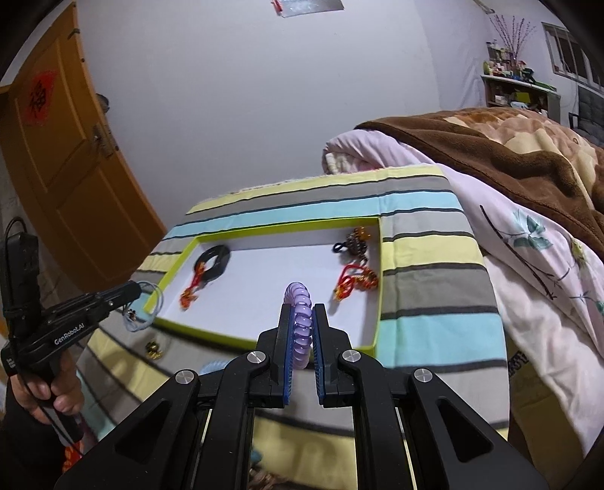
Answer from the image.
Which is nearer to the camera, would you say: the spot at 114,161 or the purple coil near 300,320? purple coil near 300,320
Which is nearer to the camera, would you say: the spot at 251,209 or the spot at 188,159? spot at 251,209
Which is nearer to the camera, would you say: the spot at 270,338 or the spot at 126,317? spot at 270,338
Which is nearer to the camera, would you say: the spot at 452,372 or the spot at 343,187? spot at 452,372
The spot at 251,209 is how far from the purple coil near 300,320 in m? 0.355
